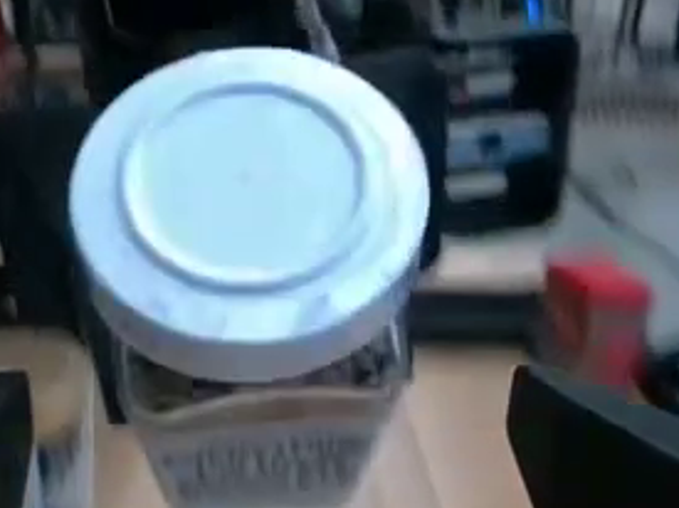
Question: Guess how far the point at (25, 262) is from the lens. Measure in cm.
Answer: approx. 19.4 centimeters

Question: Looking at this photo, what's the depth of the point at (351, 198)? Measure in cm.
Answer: approx. 10.8 centimeters

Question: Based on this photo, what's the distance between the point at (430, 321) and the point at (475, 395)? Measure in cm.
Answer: approx. 8.8 centimeters

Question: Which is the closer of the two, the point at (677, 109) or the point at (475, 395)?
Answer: the point at (475, 395)

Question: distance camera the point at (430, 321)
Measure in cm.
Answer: approx. 64.9 centimeters

